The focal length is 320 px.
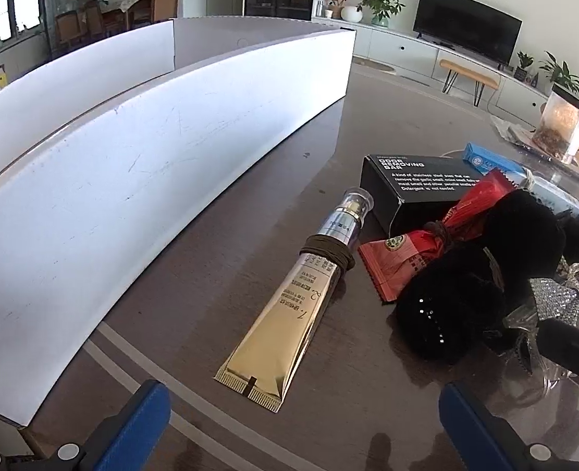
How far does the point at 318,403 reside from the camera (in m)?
0.132

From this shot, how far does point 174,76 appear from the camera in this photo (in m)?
0.145

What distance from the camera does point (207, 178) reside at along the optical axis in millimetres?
211

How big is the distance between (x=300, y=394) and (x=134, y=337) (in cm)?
9.2

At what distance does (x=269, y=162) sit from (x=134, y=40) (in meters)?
0.336

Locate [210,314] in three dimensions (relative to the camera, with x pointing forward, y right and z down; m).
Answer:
(0.164, -0.042, 0.041)

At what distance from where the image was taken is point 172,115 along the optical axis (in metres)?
0.155

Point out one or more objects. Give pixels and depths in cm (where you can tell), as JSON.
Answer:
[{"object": "brown elastic band", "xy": [329, 251]}, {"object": "red foil sachet", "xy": [420, 248], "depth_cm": 17.1}, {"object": "gold tube", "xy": [282, 334], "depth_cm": 14.5}, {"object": "long white cardboard tray", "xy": [113, 201], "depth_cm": 13.9}, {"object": "black rectangular box", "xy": [415, 188], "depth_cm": 20.1}]

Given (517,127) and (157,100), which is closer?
(157,100)

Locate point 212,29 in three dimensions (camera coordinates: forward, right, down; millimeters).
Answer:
(416, -119, -326)

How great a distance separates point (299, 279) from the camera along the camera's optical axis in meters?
0.162

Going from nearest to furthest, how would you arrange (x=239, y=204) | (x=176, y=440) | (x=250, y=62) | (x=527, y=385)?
1. (x=176, y=440)
2. (x=527, y=385)
3. (x=250, y=62)
4. (x=239, y=204)

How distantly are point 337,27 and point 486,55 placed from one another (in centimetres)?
273.6

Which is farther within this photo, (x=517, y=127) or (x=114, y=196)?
(x=517, y=127)

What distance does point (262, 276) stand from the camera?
0.603 feet

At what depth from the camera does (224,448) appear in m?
0.114

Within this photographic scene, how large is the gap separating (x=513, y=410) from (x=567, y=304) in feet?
0.219

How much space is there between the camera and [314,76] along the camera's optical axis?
302 millimetres
